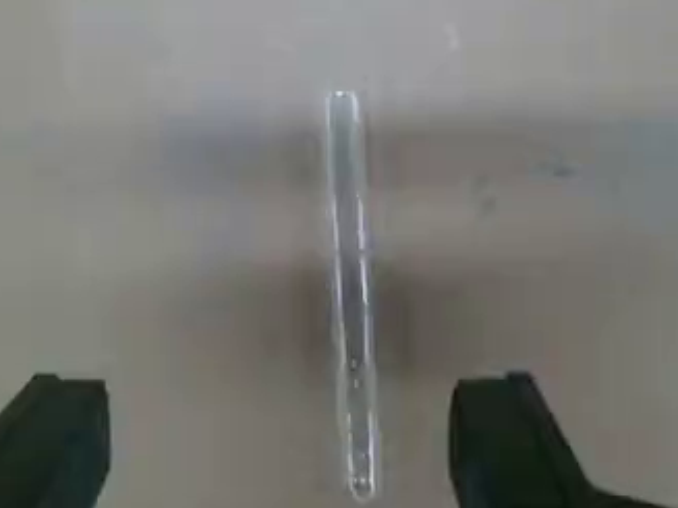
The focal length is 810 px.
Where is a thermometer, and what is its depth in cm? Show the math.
Location: (351, 293)
Endpoints: (342, 91), (361, 499)
Apparent size = sqrt((361 - 342)^2 + (499 - 91)^2) = 408 px
Physical size: about 18.3 cm
Depth = focal length * physical size / apparent size = 810 * 18.3 / 408 = 36.3 cm
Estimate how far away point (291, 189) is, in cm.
34.7
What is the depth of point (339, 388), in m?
0.354
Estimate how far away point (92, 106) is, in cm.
34.7
